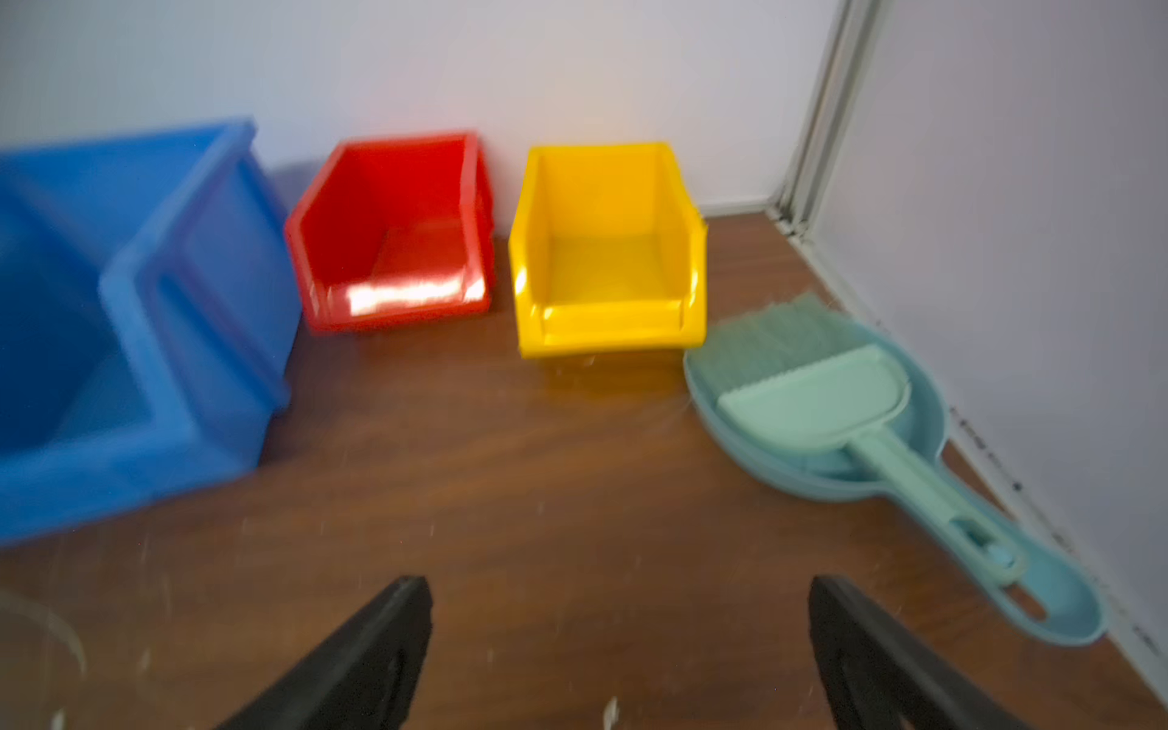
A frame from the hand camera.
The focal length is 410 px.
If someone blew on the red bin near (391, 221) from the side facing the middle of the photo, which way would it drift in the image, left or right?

left

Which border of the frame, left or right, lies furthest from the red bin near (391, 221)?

right

